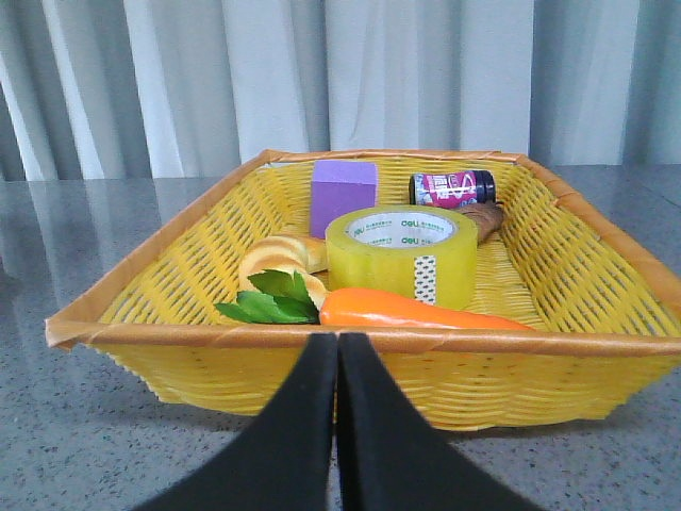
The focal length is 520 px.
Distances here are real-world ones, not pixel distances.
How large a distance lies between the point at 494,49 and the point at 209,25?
37.6cm

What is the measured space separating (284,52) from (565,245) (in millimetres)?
464

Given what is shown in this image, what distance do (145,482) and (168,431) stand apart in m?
0.03

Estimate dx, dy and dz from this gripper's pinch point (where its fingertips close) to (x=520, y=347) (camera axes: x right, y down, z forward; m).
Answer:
(0.071, 0.010, 0.096)

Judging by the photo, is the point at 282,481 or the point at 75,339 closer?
the point at 282,481

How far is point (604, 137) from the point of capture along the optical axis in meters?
0.72

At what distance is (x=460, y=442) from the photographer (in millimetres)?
267

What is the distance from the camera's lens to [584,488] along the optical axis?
0.24 metres

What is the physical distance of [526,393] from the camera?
0.24 meters

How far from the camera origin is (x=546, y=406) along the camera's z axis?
251mm

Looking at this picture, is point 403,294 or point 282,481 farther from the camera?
point 403,294

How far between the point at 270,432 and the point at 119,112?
2.575 ft

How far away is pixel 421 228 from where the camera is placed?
0.41 m

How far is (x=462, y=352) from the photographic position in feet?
0.71

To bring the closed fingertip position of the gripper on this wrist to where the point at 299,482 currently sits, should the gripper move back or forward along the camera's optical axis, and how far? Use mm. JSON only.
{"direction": "back", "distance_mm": 55}

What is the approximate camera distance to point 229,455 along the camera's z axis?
0.228 ft

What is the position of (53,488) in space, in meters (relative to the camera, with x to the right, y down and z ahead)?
(-0.135, 0.116, 0.251)

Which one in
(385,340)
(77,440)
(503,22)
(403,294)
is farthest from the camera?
(503,22)

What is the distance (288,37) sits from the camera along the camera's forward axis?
2.230 feet

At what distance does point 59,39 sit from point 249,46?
0.827 ft

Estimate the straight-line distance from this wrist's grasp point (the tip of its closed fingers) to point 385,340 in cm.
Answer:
9.8

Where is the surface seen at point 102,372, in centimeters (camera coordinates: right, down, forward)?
(-14.7, 8.1, 33.1)

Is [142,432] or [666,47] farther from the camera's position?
[666,47]

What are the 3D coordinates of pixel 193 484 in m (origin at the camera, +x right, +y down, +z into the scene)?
(-0.017, 0.029, 0.063)

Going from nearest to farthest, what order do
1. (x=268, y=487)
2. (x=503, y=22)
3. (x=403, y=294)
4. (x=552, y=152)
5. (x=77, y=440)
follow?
(x=268, y=487) < (x=77, y=440) < (x=403, y=294) < (x=503, y=22) < (x=552, y=152)

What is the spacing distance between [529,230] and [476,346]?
0.25 m

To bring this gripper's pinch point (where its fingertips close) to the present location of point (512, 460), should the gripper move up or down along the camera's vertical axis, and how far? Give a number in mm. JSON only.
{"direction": "down", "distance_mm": 73}
